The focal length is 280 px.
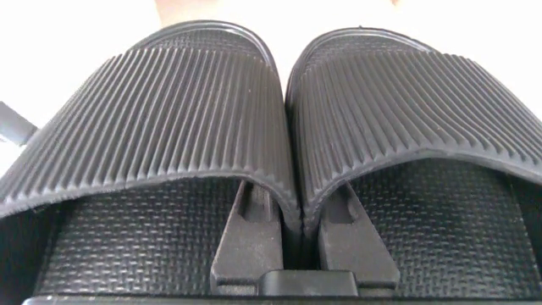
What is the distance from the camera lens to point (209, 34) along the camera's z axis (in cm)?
18.6

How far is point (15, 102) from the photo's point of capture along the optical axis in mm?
425
